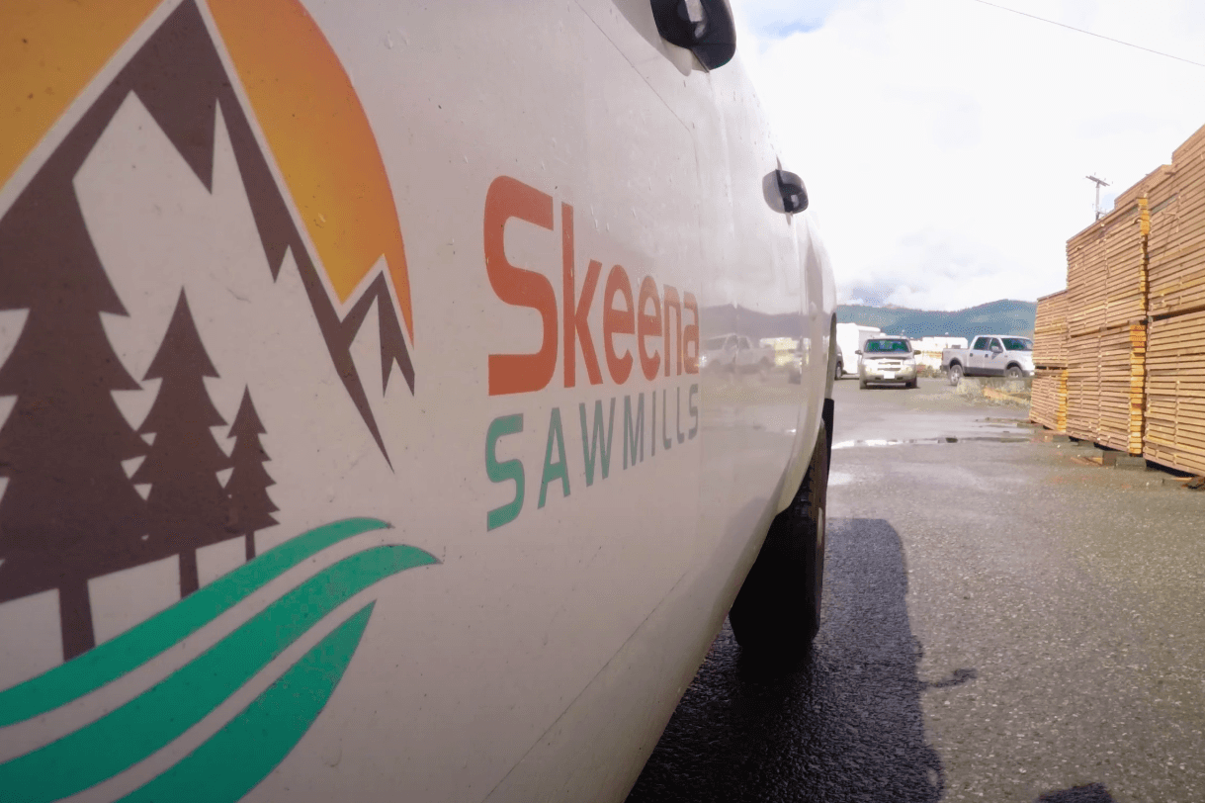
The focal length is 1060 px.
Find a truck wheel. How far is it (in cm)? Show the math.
Location: (786, 577)
Endpoints: (762, 668), (826, 426)
Size in the image = √((826 − 762)² + (668 − 426)²) = 250 px
Actual size ≈ 81.7 cm
Distance = focal length × actual size ÷ size in the image = 1060 × 81.7 ÷ 250 = 346.4 cm
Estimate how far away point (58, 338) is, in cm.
78.3
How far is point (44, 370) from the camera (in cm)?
77.5
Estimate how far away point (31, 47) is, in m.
0.776
